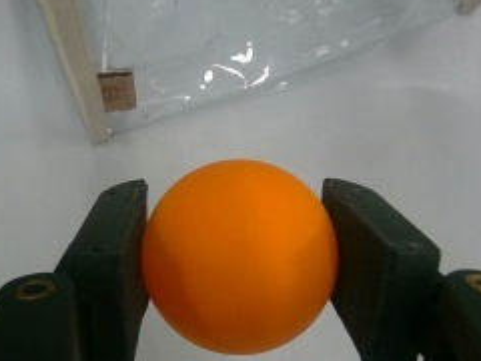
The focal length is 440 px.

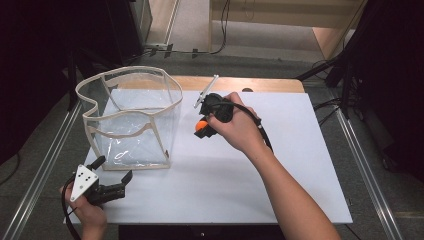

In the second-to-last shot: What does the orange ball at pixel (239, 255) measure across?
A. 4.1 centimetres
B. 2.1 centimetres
A.
